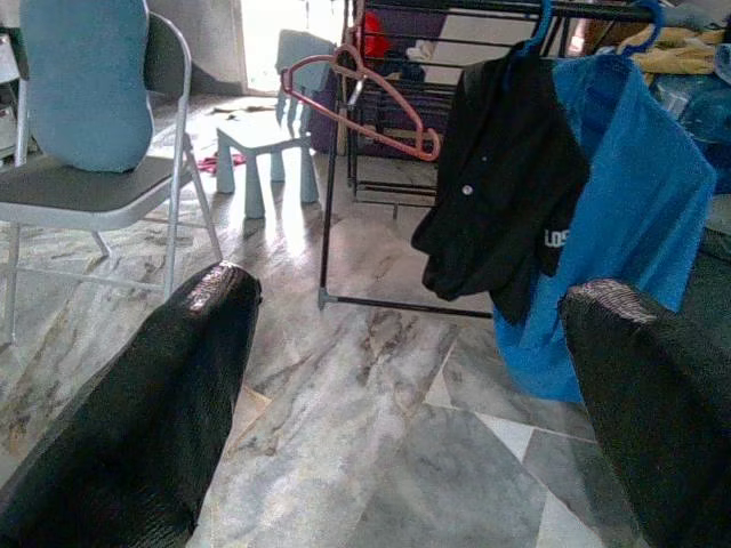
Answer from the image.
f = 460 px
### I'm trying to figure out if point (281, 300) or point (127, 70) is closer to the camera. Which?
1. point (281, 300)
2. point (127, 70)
2

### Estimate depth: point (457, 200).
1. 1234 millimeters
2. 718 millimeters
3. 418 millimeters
2

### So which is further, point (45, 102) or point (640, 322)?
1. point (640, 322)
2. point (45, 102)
2

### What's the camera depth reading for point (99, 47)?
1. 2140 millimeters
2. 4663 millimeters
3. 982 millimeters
3

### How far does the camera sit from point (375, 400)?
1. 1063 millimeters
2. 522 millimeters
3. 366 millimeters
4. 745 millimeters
1

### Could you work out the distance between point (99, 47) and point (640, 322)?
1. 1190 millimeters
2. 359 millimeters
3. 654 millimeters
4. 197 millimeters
1

